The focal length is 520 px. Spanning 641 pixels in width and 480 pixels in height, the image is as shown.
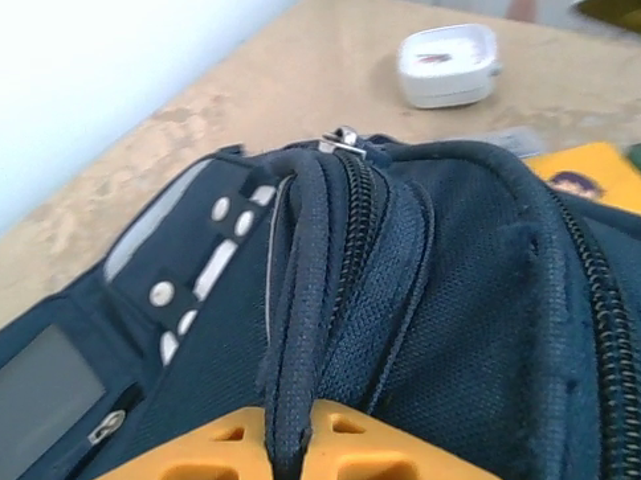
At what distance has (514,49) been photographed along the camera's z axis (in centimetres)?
59.3

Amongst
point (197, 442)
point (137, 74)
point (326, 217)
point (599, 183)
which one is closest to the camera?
point (197, 442)

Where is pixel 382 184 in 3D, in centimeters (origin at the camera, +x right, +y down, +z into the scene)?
(1.3, -1.2, 11.6)

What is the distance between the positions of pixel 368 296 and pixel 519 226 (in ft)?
0.113

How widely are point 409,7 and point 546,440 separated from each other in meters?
0.687

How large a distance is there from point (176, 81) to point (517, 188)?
1.968 feet

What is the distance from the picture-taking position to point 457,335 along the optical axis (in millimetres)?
103

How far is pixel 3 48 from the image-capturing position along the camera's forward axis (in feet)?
1.470

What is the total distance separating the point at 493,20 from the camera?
2.095 feet

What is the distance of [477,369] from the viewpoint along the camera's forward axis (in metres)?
0.097

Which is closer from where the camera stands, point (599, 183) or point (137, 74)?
point (599, 183)

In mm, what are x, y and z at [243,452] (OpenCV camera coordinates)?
(-11, 30, 72)

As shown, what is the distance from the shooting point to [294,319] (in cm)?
8.3

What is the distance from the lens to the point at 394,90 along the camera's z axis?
0.559 meters

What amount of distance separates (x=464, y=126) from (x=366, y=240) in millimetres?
440

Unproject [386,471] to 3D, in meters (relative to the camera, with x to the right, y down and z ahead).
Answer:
(0.009, 0.032, 0.072)

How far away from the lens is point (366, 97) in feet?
1.826

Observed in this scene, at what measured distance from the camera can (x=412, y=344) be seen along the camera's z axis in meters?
0.105

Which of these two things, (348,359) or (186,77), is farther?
(186,77)

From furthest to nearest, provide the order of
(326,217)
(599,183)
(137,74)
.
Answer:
(137,74), (599,183), (326,217)

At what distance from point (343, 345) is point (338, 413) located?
0.049ft

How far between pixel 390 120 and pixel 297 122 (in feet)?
0.310

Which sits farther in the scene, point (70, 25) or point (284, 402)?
point (70, 25)
